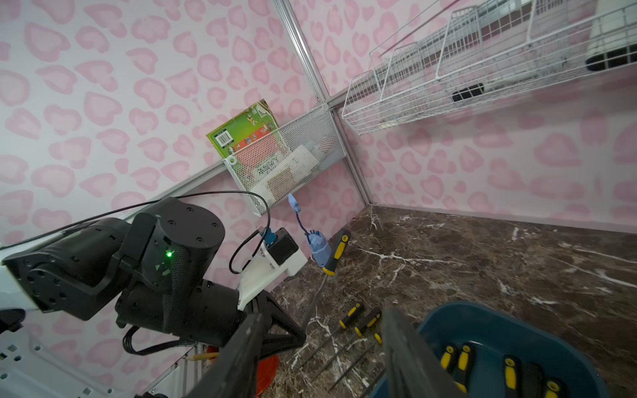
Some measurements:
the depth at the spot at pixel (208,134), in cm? The distance from the camera to the spot at pixel (208,134) is 59.3 cm.
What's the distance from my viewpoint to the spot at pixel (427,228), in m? The spot at pixel (427,228) has a depth from the camera of 0.594 m.
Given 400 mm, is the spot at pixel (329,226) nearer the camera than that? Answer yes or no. no
